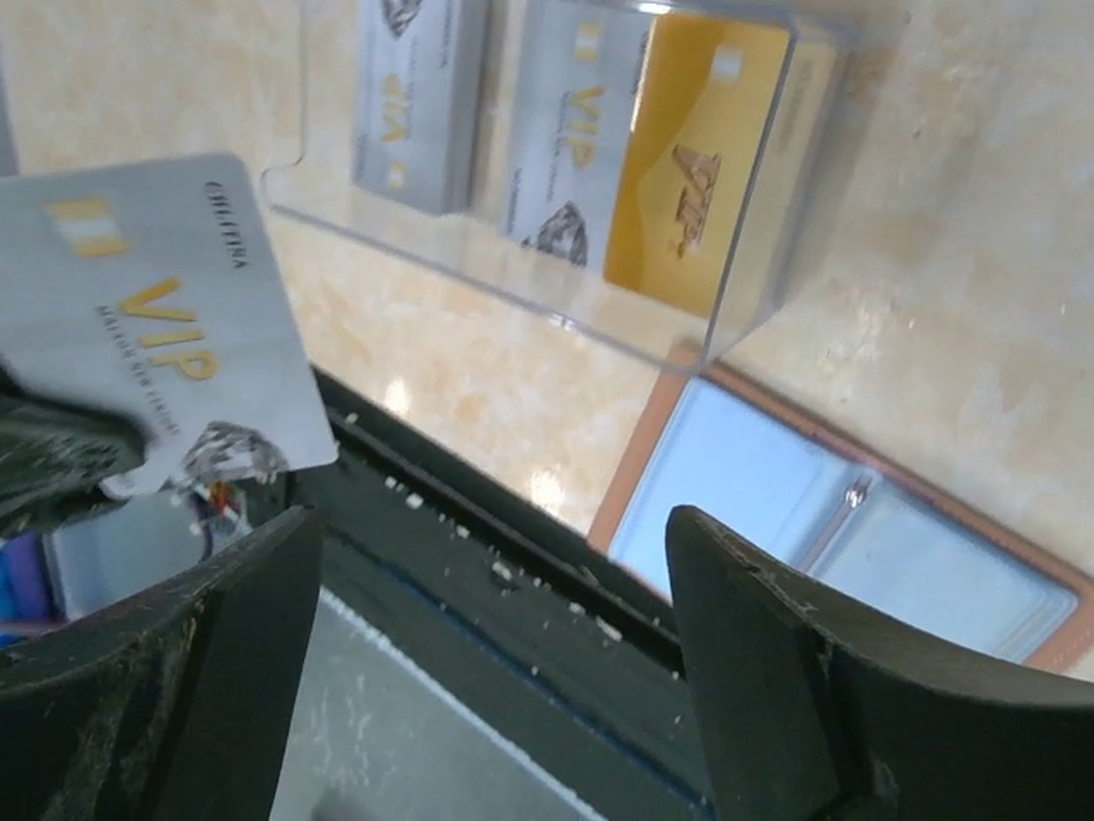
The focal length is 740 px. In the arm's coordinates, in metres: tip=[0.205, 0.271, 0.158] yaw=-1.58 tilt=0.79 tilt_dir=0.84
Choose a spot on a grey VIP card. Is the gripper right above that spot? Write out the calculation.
Grey VIP card: pixel (419, 77)
Going straight down, the gripper lands at: (754, 350)
Gap right in the picture ≈ -0.137 m
Gap up in the picture ≈ 0.090 m
Picture right, in the arm's axes = (cos(yaw), sin(yaw)) = (cos(-1.58), sin(-1.58)) = (-0.009, -1.000)
Picture up, in the arm's axes = (-sin(yaw), cos(yaw)) = (1.000, -0.009)
Move = gap right * picture right + gap up * picture up = -0.137 * (-0.009, -1.000) + 0.090 * (1.000, -0.009) = (0.091, 0.136) m
Goal = tip + move = (0.205, 0.271) + (0.091, 0.136) = (0.296, 0.407) m
Length of the move = sqrt(0.091^2 + 0.136^2) = 0.164 m
Lined up (within 0.02 m)? 0.164 >= 0.02, so no
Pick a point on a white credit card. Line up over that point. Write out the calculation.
White credit card: pixel (103, 265)
Going straight down, the gripper lands at: (754, 350)
Gap right in the picture ≈ -0.052 m
Gap up in the picture ≈ 0.051 m
Picture right, in the arm's axes = (cos(yaw), sin(yaw)) = (cos(-1.58), sin(-1.58)) = (-0.009, -1.000)
Picture up, in the arm's axes = (-sin(yaw), cos(yaw)) = (1.000, -0.009)
Move = gap right * picture right + gap up * picture up = -0.052 * (-0.009, -1.000) + 0.051 * (1.000, -0.009) = (0.051, 0.052) m
Goal = tip + move = (0.205, 0.271) + (0.051, 0.052) = (0.256, 0.323) m
Length of the move = sqrt(0.051^2 + 0.052^2) = 0.073 m
Lined up before moving (within 0.02 m)? 0.073 >= 0.02, so no
